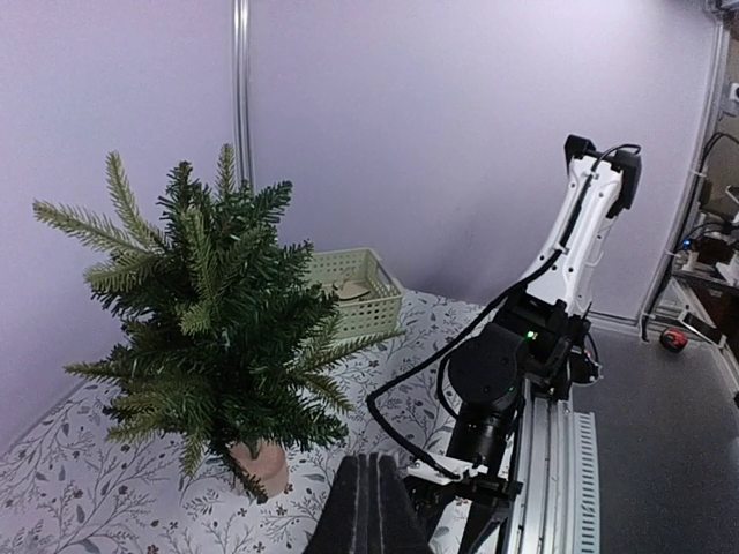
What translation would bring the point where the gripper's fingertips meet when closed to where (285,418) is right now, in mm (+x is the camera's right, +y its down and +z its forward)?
(-65, 66, 203)

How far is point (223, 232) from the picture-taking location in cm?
27.4

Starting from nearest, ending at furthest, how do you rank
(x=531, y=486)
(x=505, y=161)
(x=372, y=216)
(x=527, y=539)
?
(x=527, y=539) → (x=531, y=486) → (x=505, y=161) → (x=372, y=216)

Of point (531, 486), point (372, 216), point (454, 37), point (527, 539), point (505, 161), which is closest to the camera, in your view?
point (527, 539)

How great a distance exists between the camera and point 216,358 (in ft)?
1.08

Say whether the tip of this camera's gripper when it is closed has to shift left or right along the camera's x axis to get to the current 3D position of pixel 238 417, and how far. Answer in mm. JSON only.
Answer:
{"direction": "left", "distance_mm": 96}

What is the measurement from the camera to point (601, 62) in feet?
1.93

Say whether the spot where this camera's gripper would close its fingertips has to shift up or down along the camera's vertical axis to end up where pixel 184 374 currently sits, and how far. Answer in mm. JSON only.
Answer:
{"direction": "down", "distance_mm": 34}

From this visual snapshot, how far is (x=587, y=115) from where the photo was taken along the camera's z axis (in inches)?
25.50

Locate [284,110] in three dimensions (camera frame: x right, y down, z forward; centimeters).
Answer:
(-19.3, -38.3, 86.8)

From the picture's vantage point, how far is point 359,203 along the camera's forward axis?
0.91m

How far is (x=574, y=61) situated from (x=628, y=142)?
0.19 meters

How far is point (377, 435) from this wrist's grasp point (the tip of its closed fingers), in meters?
0.49

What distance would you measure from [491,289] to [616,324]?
31.5cm

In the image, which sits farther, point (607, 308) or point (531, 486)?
point (607, 308)

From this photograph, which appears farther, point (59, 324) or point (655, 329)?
point (655, 329)

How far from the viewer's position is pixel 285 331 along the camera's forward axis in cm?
34.1

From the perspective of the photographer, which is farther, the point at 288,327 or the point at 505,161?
the point at 505,161

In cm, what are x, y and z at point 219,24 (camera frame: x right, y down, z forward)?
(-33.2, -56.1, 73.3)

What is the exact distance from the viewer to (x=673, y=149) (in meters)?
0.60

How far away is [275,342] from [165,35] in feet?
2.19

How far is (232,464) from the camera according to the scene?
29.9 cm

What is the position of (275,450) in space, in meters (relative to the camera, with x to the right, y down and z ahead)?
(-0.113, 0.223, 0.449)

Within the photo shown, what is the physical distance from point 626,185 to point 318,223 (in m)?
0.73

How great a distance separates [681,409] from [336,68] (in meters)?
0.99

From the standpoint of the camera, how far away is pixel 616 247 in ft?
2.42

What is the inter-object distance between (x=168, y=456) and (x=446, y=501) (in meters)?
0.41
